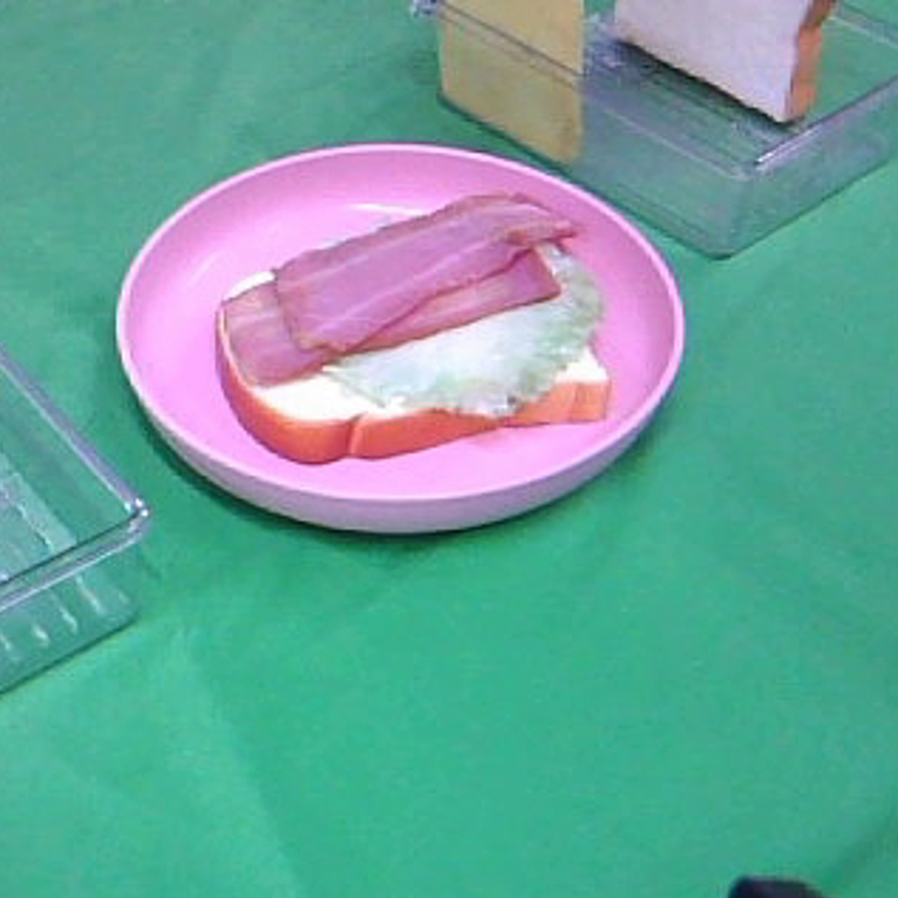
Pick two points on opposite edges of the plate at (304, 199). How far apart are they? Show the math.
True size: about 20.8 cm
Opposite edges: (117, 338), (684, 338)
Size in the image = 684 - 117 = 567 px
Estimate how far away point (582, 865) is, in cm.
40.5
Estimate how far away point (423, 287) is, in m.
0.528
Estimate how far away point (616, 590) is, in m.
0.472
